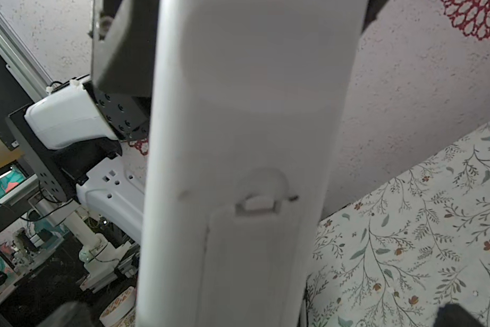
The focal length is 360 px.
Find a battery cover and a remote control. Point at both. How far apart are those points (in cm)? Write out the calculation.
Battery cover: at (242, 296), depth ≈ 9.0 cm
Remote control: at (242, 87), depth ≈ 7.6 cm
Gap in the image plane ≈ 4.8 cm
Depth gap = 9.0 - 7.6 = 1.4 cm
Distance = √(gap in the image plane² + depth gap²) = √(4.8² + 1.4²) = 5.0 cm
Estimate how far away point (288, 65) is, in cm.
7.7
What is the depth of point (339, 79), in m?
0.08
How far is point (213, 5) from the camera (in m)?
0.07
